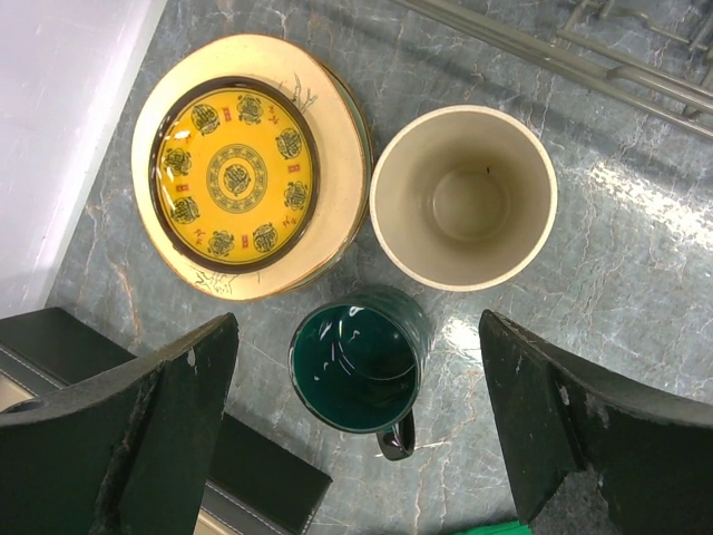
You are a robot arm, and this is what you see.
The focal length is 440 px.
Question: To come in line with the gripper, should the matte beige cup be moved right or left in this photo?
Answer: left

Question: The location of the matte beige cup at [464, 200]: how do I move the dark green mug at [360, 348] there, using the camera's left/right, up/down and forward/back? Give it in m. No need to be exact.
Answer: right by 0.08 m, then up by 0.12 m, then back by 0.03 m

